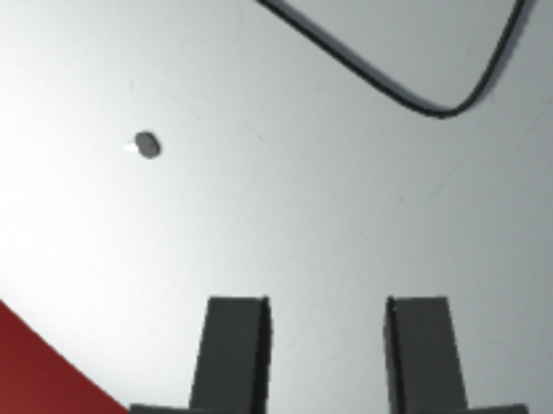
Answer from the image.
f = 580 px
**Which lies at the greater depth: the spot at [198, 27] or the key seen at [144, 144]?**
key seen at [144, 144]

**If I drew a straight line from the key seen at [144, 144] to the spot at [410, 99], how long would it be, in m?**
0.271

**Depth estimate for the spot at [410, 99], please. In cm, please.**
38.6

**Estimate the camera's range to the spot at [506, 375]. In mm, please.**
513

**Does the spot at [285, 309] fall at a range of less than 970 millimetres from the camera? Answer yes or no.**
Yes

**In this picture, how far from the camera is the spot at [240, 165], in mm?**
502

